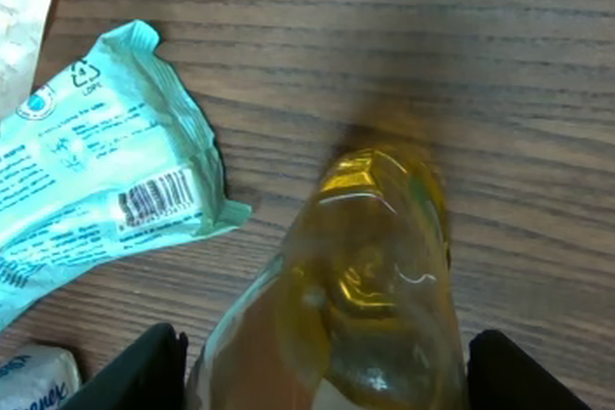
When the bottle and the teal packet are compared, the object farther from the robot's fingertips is the teal packet.
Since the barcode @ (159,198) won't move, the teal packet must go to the right in the image to meet it.
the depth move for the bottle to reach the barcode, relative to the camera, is farther
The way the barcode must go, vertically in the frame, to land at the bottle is down.
